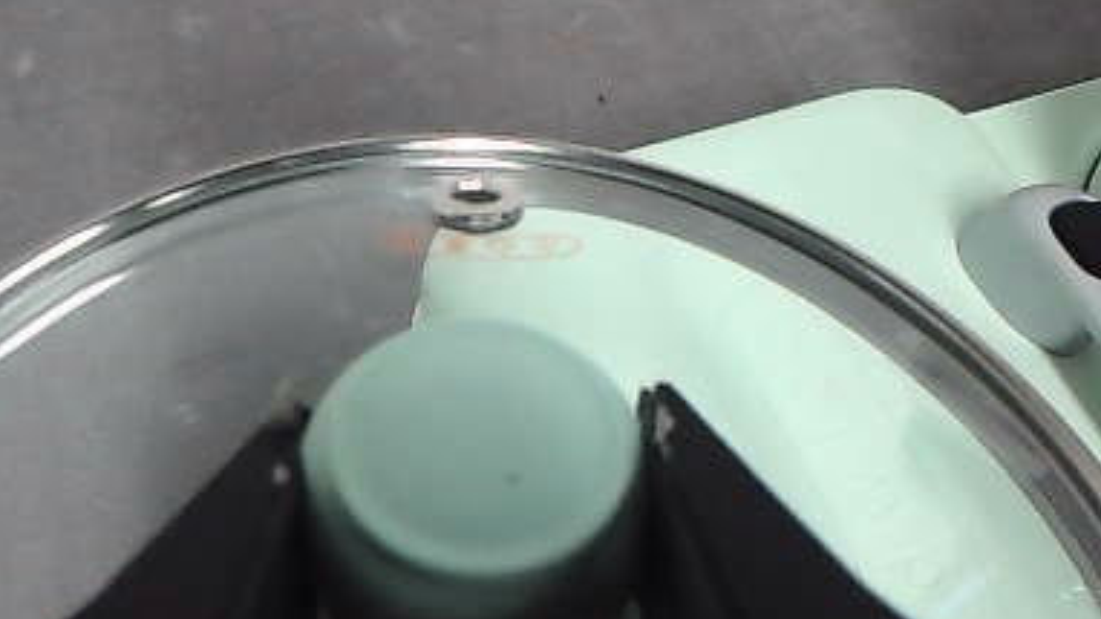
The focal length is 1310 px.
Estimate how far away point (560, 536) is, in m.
0.100
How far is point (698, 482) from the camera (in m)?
0.099
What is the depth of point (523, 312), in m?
0.173
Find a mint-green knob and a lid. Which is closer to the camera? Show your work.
Mint-green knob: pixel (471, 456), depth ≈ 10.6 cm
Lid: pixel (41, 433), depth ≈ 16.0 cm
Comparison: 10.6 < 16.0
Closer: mint-green knob
